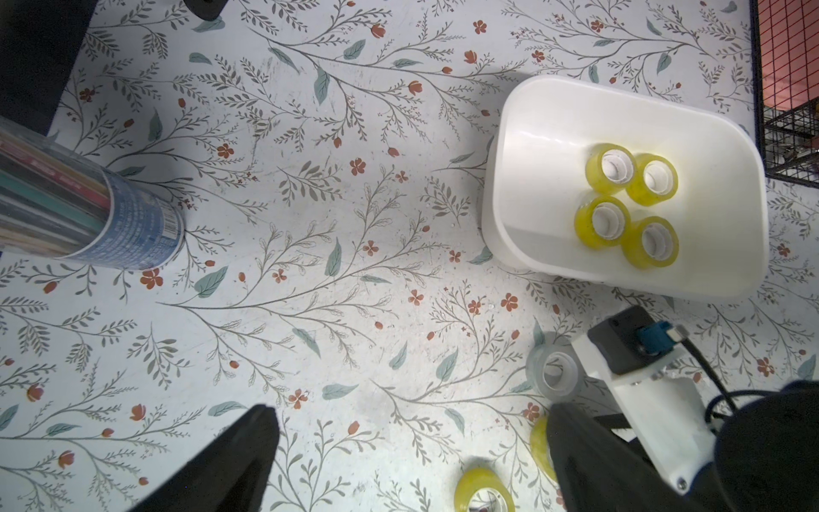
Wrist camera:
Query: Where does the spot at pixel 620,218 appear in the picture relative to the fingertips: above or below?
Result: above
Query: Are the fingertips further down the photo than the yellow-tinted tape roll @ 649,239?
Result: yes
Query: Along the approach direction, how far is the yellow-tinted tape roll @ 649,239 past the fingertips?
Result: 215mm
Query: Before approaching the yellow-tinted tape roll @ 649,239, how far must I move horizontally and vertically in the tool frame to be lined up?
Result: 254mm right / 34mm down
